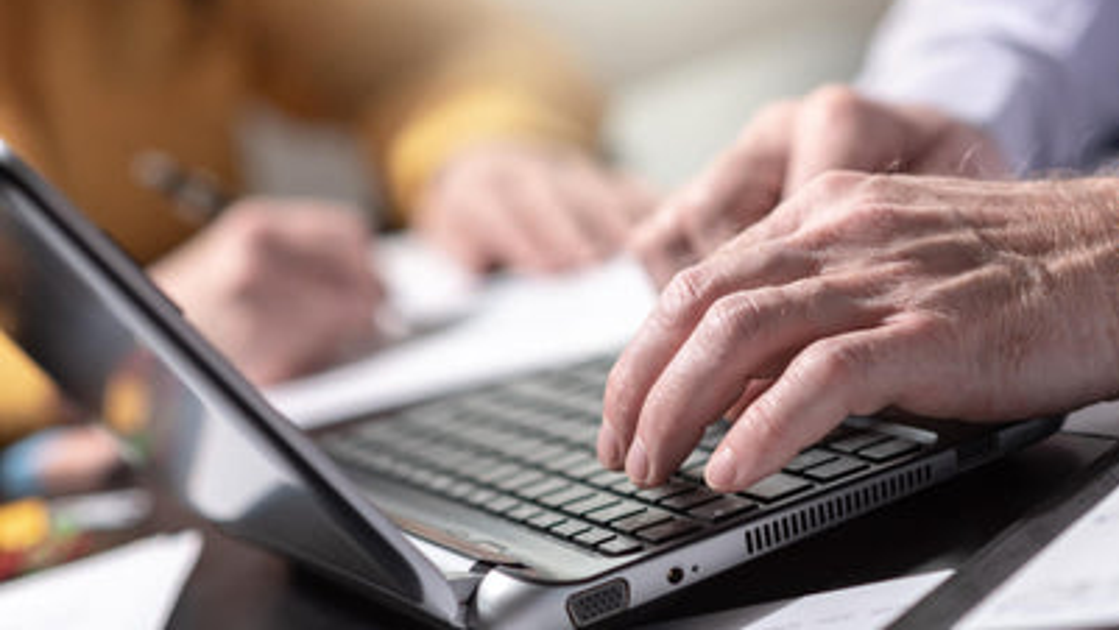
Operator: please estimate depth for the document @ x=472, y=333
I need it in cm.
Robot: 89.2 centimeters
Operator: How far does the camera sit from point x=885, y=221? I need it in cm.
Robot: 56.0 centimeters
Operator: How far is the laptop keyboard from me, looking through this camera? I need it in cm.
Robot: 56.4 centimeters
